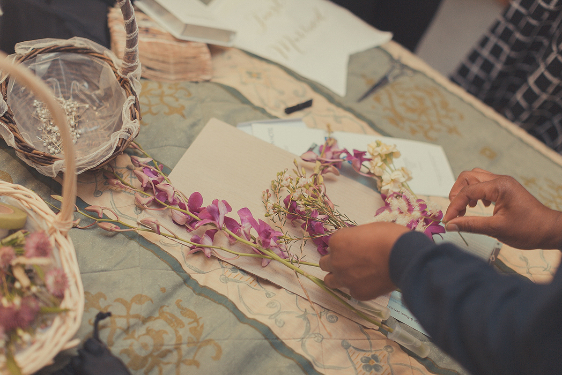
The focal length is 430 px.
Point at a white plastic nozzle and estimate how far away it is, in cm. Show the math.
Location: (408, 341)
Edges: (390, 327), (428, 354)
Size in pixels = √((428 − 390)² + (354 − 327)²) = 47 px
Actual size ≈ 6.2 cm
Depth = focal length × actual size ÷ size in pixels = 430 × 6.2 ÷ 47 = 56.7 cm
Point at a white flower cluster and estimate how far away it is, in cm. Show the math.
Location: (408, 211)
Edges: (381, 209), (439, 216)
Size in pixels = √((439 − 381)² + (216 − 209)²) = 58 px
Actual size ≈ 8.2 cm
Depth = focal length × actual size ÷ size in pixels = 430 × 8.2 ÷ 58 = 60.8 cm
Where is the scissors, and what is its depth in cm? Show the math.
Location: (388, 78)
Edges: (357, 100), (406, 65)
Size in pixels = √((406 − 357)² + (100 − 65)²) = 60 px
Actual size ≈ 13.2 cm
Depth = focal length × actual size ÷ size in pixels = 430 × 13.2 ÷ 60 = 94.6 cm
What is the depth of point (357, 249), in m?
0.486
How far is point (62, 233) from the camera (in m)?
0.484
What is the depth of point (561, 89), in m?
0.997
